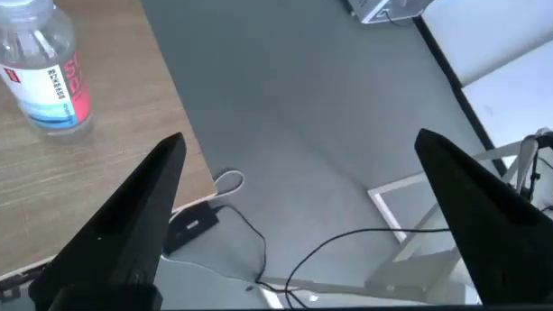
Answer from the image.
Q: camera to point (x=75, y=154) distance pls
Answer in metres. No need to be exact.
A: 0.35 metres.
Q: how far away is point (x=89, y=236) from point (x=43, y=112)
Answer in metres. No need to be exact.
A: 0.26 metres.
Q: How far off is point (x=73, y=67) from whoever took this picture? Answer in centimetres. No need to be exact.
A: 25 centimetres.
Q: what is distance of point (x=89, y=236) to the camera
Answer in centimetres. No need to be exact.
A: 8 centimetres.
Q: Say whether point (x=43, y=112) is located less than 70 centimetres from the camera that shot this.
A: Yes.
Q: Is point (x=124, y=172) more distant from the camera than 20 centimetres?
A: Yes.
